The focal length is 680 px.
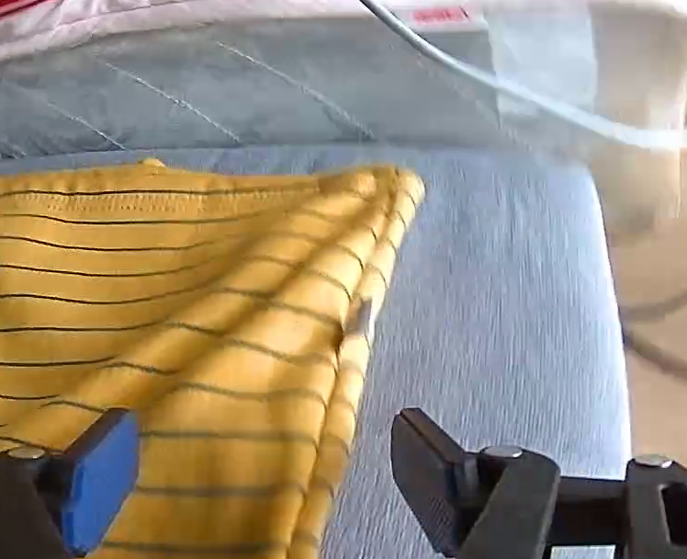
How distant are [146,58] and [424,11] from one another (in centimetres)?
17.1

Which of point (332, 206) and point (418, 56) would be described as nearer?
point (332, 206)

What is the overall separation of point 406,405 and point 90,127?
29.4cm

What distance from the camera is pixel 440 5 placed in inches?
11.07

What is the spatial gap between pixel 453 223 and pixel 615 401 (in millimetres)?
103

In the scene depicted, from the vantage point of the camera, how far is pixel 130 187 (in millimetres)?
282

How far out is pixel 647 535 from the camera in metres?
0.070

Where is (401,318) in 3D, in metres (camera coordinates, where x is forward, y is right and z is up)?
(0.246, 0.021, -0.014)

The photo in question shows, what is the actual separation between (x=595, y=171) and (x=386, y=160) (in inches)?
5.35

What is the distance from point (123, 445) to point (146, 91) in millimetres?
310

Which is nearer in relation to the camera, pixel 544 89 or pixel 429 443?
pixel 429 443

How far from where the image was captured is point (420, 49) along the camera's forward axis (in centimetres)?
30.4

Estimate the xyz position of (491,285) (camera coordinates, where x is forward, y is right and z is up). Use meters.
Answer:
(0.254, 0.056, -0.002)

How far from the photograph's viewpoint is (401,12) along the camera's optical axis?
28.7cm

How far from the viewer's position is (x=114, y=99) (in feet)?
1.276

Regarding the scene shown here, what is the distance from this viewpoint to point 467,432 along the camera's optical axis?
208 mm

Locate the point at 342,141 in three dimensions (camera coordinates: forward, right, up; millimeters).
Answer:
(364, 0, 75)

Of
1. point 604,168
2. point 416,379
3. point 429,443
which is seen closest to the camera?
point 429,443

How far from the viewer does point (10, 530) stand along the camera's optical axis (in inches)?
2.69

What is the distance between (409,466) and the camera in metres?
0.121

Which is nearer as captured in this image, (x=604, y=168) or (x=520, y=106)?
(x=520, y=106)

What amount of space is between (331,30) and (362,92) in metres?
0.040

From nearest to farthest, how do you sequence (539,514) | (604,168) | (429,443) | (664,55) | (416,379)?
(539,514), (429,443), (416,379), (664,55), (604,168)
